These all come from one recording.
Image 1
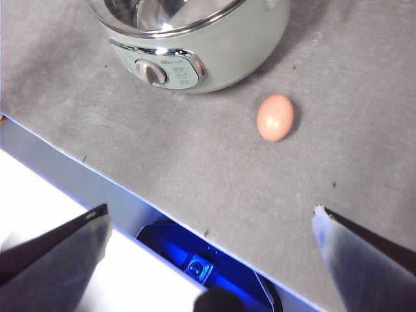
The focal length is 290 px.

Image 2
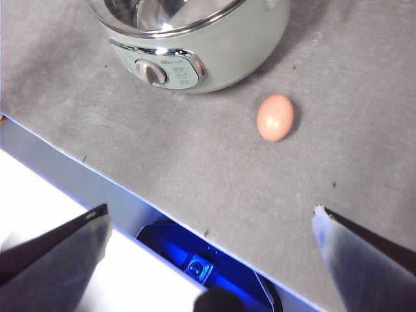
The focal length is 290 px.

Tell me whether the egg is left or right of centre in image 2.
right

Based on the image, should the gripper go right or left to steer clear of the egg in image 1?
left

